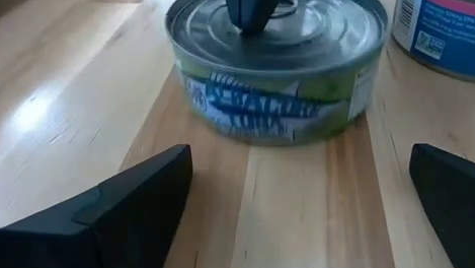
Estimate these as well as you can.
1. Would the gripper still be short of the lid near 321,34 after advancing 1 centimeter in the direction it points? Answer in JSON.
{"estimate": true}
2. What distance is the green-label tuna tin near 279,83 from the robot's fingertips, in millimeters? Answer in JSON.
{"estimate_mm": 28}
